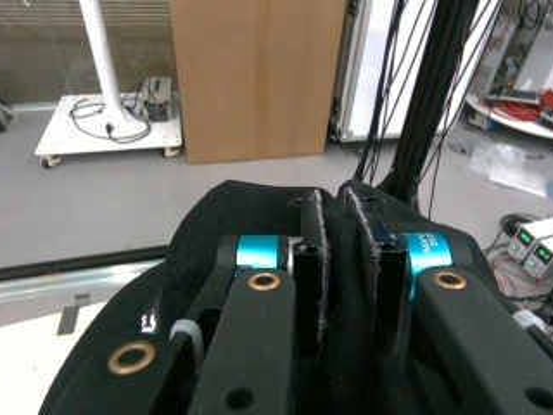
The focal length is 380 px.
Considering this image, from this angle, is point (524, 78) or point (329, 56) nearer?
point (329, 56)

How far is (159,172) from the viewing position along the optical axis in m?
1.858

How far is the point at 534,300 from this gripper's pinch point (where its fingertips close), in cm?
156.6

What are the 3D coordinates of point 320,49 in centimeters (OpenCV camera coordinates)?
(19.9, -71.0, 167.5)

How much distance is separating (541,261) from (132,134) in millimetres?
1944

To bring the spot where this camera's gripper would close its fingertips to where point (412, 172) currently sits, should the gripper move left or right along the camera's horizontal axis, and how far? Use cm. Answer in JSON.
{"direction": "right", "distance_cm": 46.2}

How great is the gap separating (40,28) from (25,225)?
1205 millimetres

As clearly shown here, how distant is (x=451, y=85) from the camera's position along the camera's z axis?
1091mm

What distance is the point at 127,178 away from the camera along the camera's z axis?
1803 mm

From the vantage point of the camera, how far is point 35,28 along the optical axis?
207.2 centimetres

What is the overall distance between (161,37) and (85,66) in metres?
0.499

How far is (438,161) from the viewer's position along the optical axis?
209.1cm

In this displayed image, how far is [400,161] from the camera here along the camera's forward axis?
4.263 ft

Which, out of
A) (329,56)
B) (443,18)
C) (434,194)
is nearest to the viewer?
(443,18)

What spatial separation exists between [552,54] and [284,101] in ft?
5.804

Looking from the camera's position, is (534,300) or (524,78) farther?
(524,78)

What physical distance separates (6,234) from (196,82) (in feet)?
3.199

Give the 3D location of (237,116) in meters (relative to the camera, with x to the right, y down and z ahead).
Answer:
(-0.185, -0.436, 1.816)

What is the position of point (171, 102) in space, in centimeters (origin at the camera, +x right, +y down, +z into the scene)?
(-58.5, -58.8, 213.7)

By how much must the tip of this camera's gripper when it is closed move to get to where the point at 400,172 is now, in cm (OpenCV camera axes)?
(42.4, -13.2, 119.9)

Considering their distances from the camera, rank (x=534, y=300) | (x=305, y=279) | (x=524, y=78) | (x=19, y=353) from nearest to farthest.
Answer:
(x=305, y=279), (x=19, y=353), (x=534, y=300), (x=524, y=78)

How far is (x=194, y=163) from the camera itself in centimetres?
193.0

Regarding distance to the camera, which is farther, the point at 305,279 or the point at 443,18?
the point at 443,18

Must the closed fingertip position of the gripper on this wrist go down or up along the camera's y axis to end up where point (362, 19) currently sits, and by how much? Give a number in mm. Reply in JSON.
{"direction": "up", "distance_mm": 818}

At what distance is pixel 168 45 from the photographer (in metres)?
2.177

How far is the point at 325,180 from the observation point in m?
1.870

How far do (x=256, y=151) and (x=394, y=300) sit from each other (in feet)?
6.234
